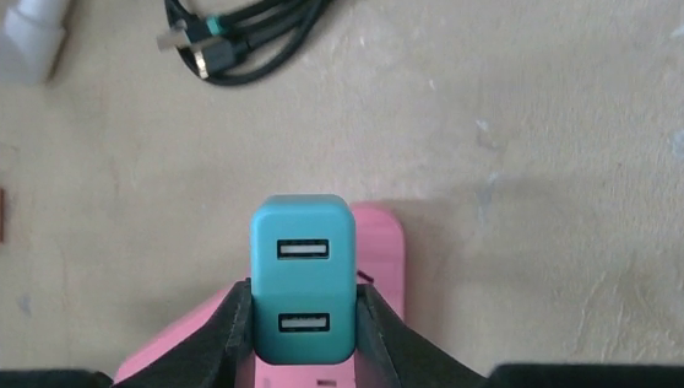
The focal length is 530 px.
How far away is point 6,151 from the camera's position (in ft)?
1.236

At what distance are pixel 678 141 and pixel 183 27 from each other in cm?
22.5

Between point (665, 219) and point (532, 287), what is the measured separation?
2.01 inches

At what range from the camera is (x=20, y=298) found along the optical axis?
373mm

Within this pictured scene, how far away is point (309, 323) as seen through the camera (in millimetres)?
126

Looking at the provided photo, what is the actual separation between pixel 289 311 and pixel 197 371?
0.152ft

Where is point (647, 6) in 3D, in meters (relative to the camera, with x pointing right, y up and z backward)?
(0.105, 0.065, -0.188)

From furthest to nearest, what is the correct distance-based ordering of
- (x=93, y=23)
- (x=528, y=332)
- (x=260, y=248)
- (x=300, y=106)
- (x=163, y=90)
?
(x=93, y=23) > (x=163, y=90) > (x=300, y=106) > (x=528, y=332) > (x=260, y=248)

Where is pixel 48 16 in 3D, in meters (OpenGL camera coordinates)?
(-0.182, 0.109, -0.319)

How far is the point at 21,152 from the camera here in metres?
0.368

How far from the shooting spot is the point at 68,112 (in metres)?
0.342

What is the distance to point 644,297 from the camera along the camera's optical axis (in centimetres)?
19.0

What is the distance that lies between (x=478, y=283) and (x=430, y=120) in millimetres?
69

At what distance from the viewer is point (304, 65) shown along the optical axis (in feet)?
0.834

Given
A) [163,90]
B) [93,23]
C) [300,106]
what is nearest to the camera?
[300,106]

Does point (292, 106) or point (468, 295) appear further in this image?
point (292, 106)

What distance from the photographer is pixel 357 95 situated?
0.242m

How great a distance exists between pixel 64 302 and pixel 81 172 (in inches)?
3.55

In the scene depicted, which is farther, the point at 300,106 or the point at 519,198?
the point at 300,106

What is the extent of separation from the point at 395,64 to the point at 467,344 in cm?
12.2

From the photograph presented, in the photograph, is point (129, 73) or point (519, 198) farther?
point (129, 73)

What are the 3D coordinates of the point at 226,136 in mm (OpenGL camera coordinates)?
(-61, 30, -278)

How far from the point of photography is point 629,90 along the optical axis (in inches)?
7.53
